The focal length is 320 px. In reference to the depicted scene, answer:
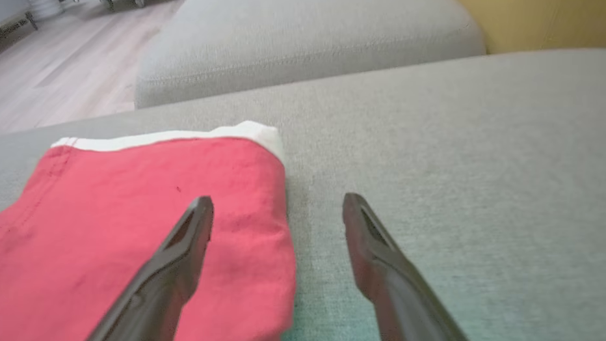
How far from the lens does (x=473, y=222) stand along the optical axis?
170 mm

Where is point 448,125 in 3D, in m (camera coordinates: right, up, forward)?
(0.101, 0.031, 0.234)

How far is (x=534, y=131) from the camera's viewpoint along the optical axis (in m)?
0.222

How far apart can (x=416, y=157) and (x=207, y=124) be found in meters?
0.171

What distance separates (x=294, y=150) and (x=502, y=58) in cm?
22.4

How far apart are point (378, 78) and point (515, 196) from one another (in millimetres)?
160

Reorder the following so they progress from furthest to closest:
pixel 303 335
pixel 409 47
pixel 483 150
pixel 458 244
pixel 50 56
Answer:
pixel 50 56 → pixel 409 47 → pixel 483 150 → pixel 458 244 → pixel 303 335

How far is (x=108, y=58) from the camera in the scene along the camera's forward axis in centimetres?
156.0

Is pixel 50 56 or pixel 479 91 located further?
pixel 50 56

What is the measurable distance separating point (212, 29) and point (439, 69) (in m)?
0.383

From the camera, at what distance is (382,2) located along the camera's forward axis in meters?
0.527

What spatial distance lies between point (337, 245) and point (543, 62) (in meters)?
0.272

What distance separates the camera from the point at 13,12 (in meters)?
2.064

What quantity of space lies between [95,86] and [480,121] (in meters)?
1.534

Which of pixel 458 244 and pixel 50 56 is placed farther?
pixel 50 56

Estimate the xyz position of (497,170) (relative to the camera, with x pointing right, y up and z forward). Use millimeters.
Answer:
(113, 0, 197)

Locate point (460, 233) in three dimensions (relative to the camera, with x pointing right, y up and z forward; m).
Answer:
(0.078, -0.032, 0.166)

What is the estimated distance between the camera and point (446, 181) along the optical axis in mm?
193

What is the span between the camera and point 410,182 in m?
0.195

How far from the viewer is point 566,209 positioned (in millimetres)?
172

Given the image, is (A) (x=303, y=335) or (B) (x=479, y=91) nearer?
(A) (x=303, y=335)

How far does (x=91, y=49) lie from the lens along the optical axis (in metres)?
1.717

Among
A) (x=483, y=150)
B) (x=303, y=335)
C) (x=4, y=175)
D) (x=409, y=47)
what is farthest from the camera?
(x=409, y=47)
